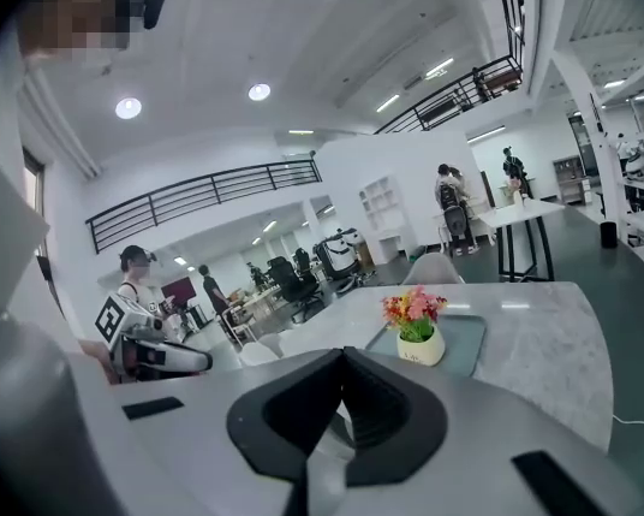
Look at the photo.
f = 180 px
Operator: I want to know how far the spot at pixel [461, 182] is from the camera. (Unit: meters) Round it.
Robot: 2.40 meters.
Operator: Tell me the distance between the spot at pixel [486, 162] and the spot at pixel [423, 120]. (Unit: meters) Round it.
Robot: 2.00 meters.
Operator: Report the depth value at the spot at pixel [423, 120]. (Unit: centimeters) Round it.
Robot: 372 centimeters.
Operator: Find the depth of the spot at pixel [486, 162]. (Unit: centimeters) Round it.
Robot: 298 centimeters.
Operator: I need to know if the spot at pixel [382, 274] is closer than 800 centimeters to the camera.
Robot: Yes.
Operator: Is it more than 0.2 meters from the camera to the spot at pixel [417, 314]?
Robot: Yes.
